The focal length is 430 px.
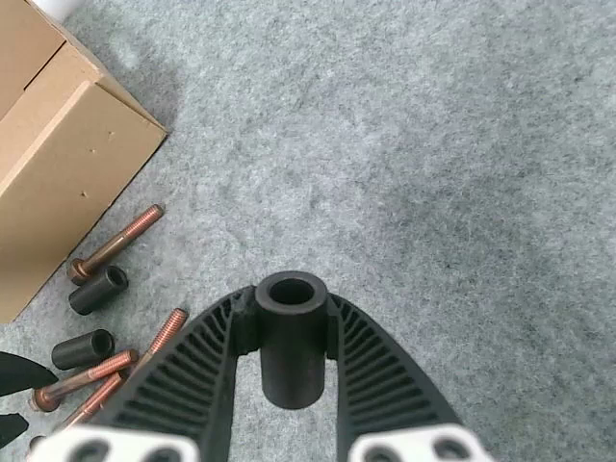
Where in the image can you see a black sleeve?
[293,371]

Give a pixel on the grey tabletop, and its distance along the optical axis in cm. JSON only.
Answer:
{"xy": [463, 144], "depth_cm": 22.9}

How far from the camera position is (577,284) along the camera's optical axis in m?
0.192

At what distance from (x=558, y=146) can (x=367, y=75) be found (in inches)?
4.50

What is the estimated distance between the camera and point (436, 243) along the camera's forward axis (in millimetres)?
220

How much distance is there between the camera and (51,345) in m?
0.298

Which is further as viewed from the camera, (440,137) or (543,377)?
(440,137)

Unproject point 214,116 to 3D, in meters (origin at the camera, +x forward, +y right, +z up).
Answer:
(0.301, -0.071, 0.079)

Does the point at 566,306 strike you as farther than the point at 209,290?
No

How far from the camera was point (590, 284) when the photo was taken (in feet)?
0.623

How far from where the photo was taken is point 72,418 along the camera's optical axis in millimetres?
262

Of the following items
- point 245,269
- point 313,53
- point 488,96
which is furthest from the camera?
point 313,53

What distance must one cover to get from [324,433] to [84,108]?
0.742 ft

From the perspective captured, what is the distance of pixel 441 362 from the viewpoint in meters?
0.203

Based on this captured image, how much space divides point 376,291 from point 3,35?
0.375 metres

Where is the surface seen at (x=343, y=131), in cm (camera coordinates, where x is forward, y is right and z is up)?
(25.9, 1.6, 6.0)

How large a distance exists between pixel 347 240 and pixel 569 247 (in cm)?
10.5

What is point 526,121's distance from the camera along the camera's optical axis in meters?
0.220

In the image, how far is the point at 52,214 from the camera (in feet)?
0.935
